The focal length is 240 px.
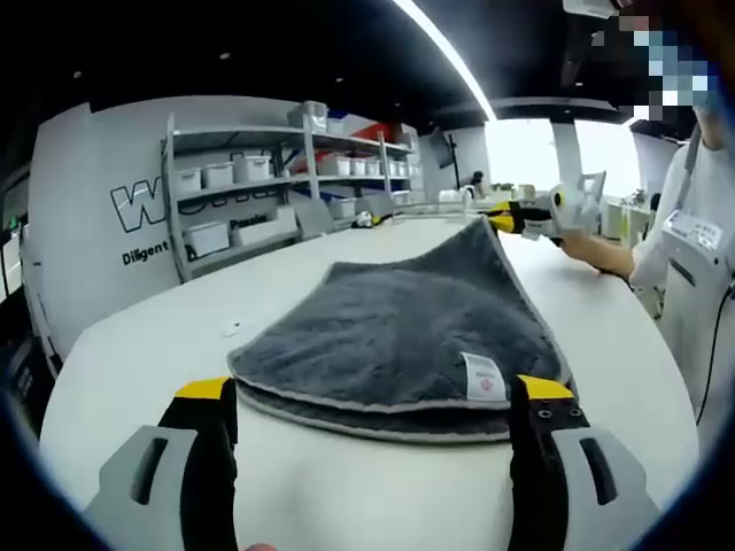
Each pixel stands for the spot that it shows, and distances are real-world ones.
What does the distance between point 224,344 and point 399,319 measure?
0.245 m

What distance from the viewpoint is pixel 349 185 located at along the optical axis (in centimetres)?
394.0

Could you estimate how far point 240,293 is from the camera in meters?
0.506

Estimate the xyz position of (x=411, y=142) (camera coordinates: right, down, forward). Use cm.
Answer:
(87.3, -287.4, 470.8)

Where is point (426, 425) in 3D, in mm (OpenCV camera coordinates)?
(38, 104, 141)

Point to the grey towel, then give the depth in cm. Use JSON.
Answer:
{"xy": [402, 332], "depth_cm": 26.5}

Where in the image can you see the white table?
(139,344)

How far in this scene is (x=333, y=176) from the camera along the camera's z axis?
2.796m

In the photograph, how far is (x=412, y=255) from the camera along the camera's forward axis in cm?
61.3

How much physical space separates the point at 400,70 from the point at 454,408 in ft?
13.391

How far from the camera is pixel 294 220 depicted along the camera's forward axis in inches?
99.83

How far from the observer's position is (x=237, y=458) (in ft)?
0.393

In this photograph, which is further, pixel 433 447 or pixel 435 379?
pixel 435 379

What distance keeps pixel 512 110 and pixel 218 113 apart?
620.8cm

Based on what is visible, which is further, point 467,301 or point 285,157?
point 285,157

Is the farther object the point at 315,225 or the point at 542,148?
the point at 542,148

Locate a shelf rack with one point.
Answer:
[287, 184]

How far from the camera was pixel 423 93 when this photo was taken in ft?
12.124

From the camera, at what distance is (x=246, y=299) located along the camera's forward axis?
462 millimetres

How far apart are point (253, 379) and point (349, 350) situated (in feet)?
0.343
